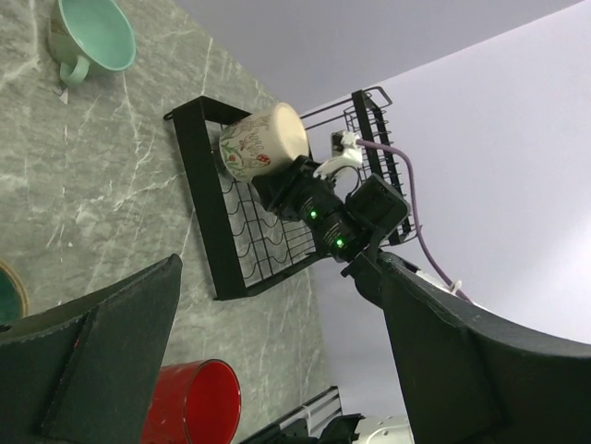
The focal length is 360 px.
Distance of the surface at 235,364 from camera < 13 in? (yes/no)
No
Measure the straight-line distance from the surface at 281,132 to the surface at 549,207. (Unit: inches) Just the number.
22.3
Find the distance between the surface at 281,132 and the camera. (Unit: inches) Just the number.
21.1
